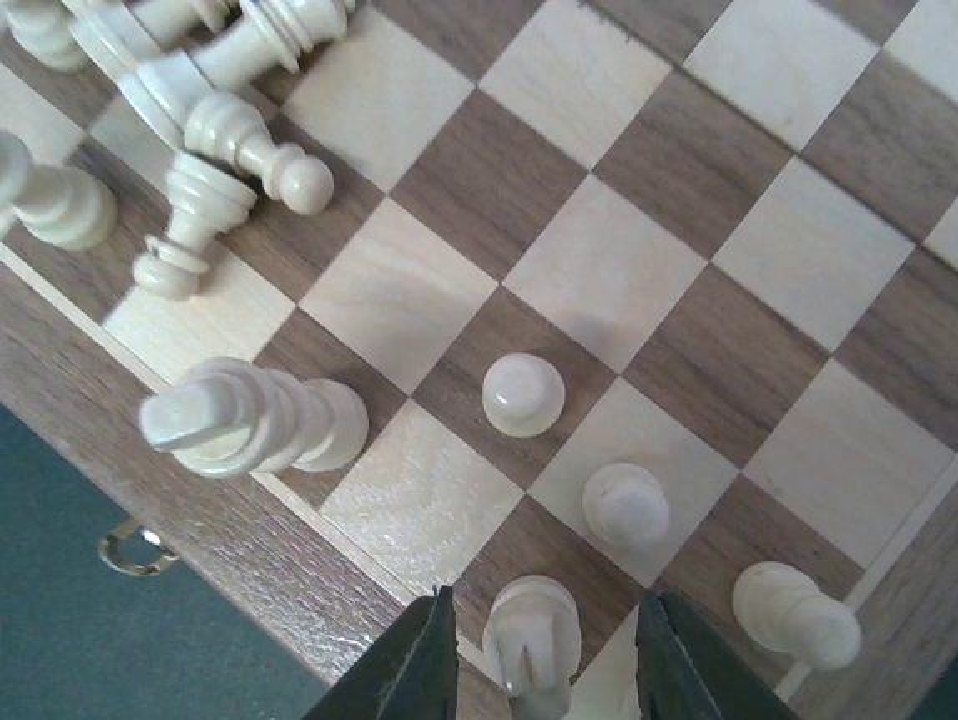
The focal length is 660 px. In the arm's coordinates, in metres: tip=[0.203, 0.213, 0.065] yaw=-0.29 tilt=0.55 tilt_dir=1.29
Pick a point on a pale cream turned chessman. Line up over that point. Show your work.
Pale cream turned chessman: pixel (236, 418)
Going straight down, the gripper lands at: (546, 597)
Error right in the picture ≈ -0.039 m
Error up in the picture ≈ 0.030 m
Picture right, in the arm's axes = (cos(yaw), sin(yaw)) = (cos(-0.29), sin(-0.29)) = (0.958, -0.286)
Picture up, in the arm's axes = (-sin(yaw), cos(yaw)) = (0.286, 0.958)
Move = error right × picture right + error up × picture up = -0.039 × (0.958, -0.286) + 0.030 × (0.286, 0.958) = (-0.029, 0.040) m
Target = tip + move = (0.203, 0.213) + (-0.029, 0.040) = (0.174, 0.253) m
Distance to move = √((-0.029)² + 0.040²) = 0.049 m
Already lined up (within 0.02 m)? 0.049 ≥ 0.02, so no
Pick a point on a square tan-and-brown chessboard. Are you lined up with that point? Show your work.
Square tan-and-brown chessboard: pixel (773, 221)
Going straight down, the gripper lands at: (546, 597)
Error right in the picture ≈ 0.046 m
Error up in the picture ≈ 0.073 m
Picture right, in the arm's axes = (cos(yaw), sin(yaw)) = (cos(-0.29), sin(-0.29)) = (0.958, -0.286)
Picture up, in the arm's axes = (-sin(yaw), cos(yaw)) = (0.286, 0.958)
Move = error right × picture right + error up × picture up = 0.046 × (0.958, -0.286) + 0.073 × (0.286, 0.958) = (0.065, 0.057) m
Target = tip + move = (0.203, 0.213) + (0.065, 0.057) = (0.268, 0.270) m
Distance to move = √(0.065² + 0.057²) = 0.086 m
Lined up (within 0.02 m)? 0.086 ≥ 0.02, so no
